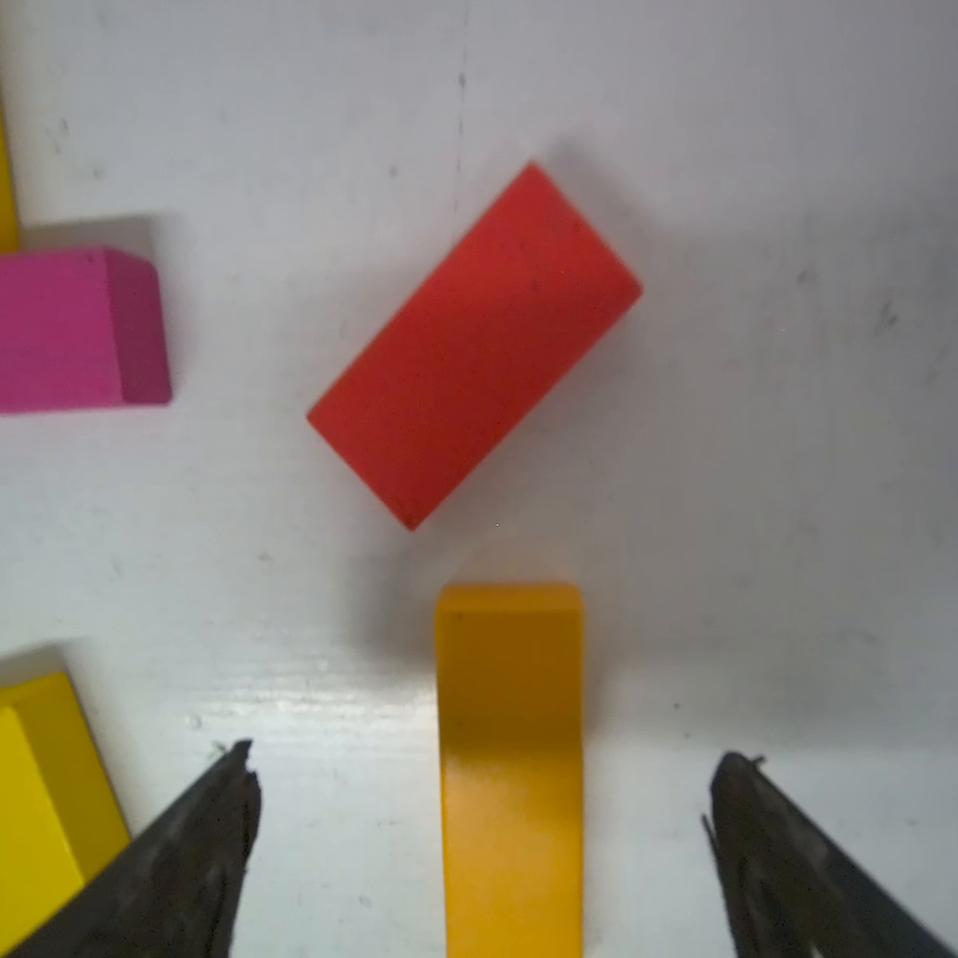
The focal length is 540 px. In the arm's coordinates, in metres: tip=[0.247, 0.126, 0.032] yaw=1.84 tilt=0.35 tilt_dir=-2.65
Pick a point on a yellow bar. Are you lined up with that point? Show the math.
Yellow bar: at (505, 630)
Spot straight below the gripper: (496, 744)
Gap right in the picture ~ 0.002 m
Gap up in the picture ~ 0.022 m
Picture right, in the arm's axes = (cos(yaw), sin(yaw)) = (cos(1.84), sin(1.84)) = (-0.266, 0.964)
Picture up, in the arm's axes = (-sin(yaw), cos(yaw)) = (-0.964, -0.266)
Move = gap right * picture right + gap up * picture up = 0.002 * (-0.266, 0.964) + 0.022 * (-0.964, -0.266) = (-0.022, -0.004) m
Goal = tip + move = (0.247, 0.126) + (-0.022, -0.004) = (0.225, 0.122) m
Distance to move = sqrt((-0.022)**2 + (-0.004)**2) = 0.022 m
Lined up (within 0.02 m)? 0.022 >= 0.02, so no
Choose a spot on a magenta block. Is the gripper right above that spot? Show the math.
Magenta block: at (27, 330)
Spot straight below the gripper: (496, 744)
Gap right in the picture ~ -0.092 m
Gap up in the picture ~ 0.075 m
Picture right, in the arm's axes = (cos(yaw), sin(yaw)) = (cos(1.84), sin(1.84)) = (-0.266, 0.964)
Picture up, in the arm's axes = (-sin(yaw), cos(yaw)) = (-0.964, -0.266)
Move = gap right * picture right + gap up * picture up = -0.092 * (-0.266, 0.964) + 0.075 * (-0.964, -0.266) = (-0.048, -0.109) m
Goal = tip + move = (0.247, 0.126) + (-0.048, -0.109) = (0.199, 0.017) m
Distance to move = sqrt((-0.048)**2 + (-0.109)**2) = 0.119 m
Lined up (within 0.02 m)? 0.119 >= 0.02, so no
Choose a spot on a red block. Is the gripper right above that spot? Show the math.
Red block: at (532, 287)
Spot straight below the gripper: (496, 744)
Gap right in the picture ~ 0.006 m
Gap up in the picture ~ 0.081 m
Picture right, in the arm's axes = (cos(yaw), sin(yaw)) = (cos(1.84), sin(1.84)) = (-0.266, 0.964)
Picture up, in the arm's axes = (-sin(yaw), cos(yaw)) = (-0.964, -0.266)
Move = gap right * picture right + gap up * picture up = 0.006 * (-0.266, 0.964) + 0.081 * (-0.964, -0.266) = (-0.080, -0.016) m
Goal = tip + move = (0.247, 0.126) + (-0.080, -0.016) = (0.167, 0.110) m
Distance to move = sqrt((-0.080)**2 + (-0.016)**2) = 0.082 m
Lined up (within 0.02 m)? 0.082 >= 0.02, so no
